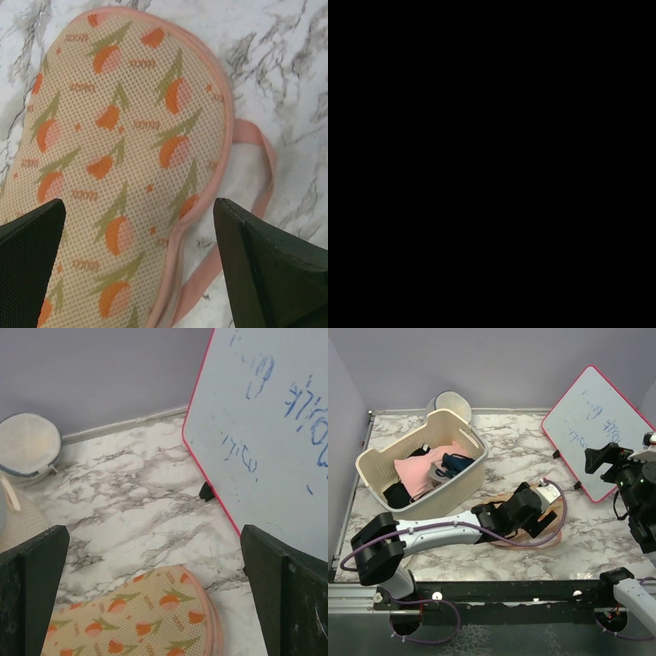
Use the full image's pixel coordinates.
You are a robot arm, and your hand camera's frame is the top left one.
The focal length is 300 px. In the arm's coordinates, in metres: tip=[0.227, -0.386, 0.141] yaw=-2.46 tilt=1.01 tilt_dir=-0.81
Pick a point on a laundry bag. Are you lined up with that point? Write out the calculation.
Laundry bag: at (120, 157)
Going straight down, the gripper lands at: (155, 205)
Offset right in the image ≈ -0.028 m
Offset up in the image ≈ 0.037 m
Image right, in the arm's axes = (cos(yaw), sin(yaw)) = (cos(-2.46), sin(-2.46)) = (-0.777, -0.630)
Image up, in the arm's axes = (-sin(yaw), cos(yaw)) = (0.630, -0.777)
Move = offset right × image right + offset up × image up = -0.028 × (-0.777, -0.630) + 0.037 × (0.630, -0.777) = (0.045, -0.011) m
New position = tip + move = (0.227, -0.386) + (0.045, -0.011) = (0.272, -0.397) m
Length of the move = √(0.045² + (-0.011)²) = 0.046 m
Lined up (within 0.02 m)? 0.046 ≥ 0.02, so no
